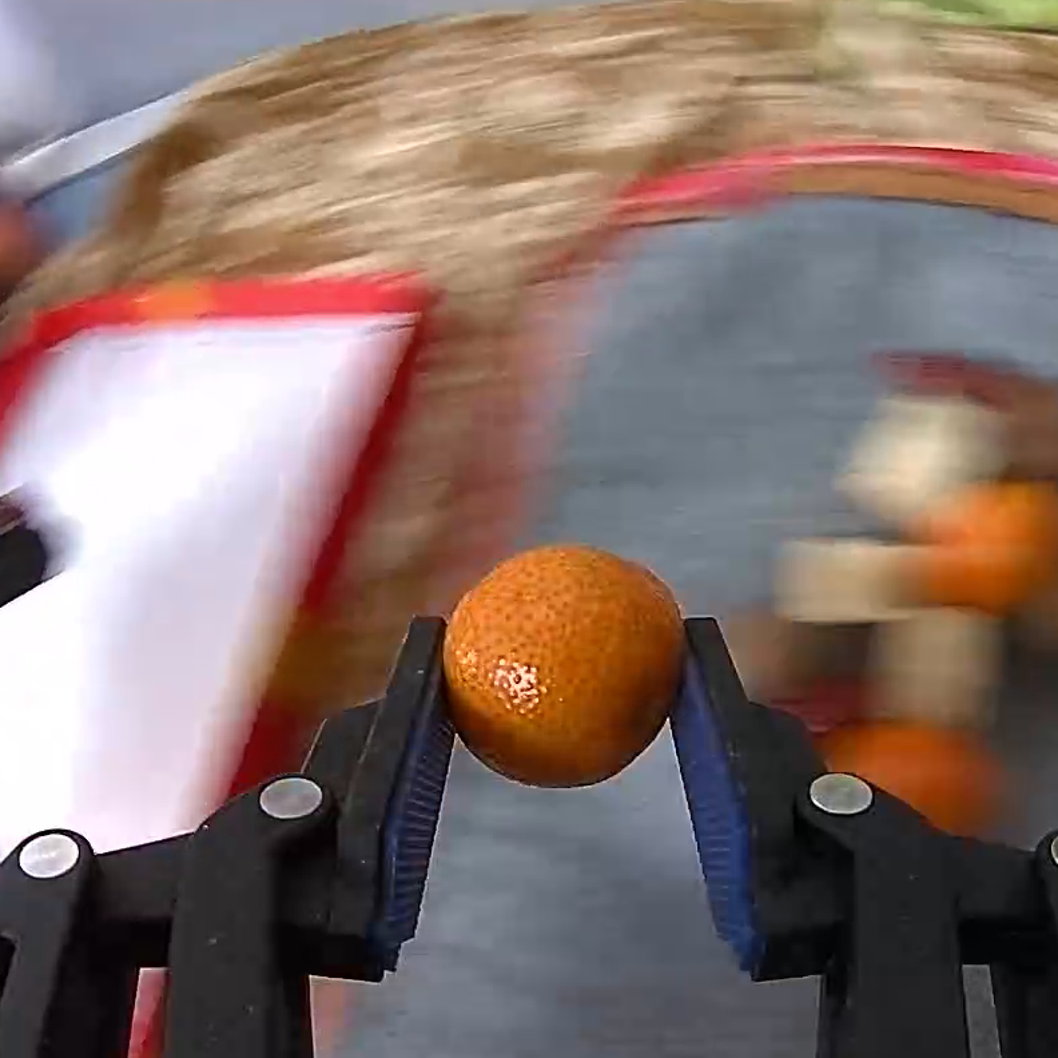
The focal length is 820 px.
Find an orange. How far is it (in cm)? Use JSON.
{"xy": [569, 641], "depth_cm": 9.8}
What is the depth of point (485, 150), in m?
0.310
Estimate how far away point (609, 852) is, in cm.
17.2
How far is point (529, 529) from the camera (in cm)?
22.4
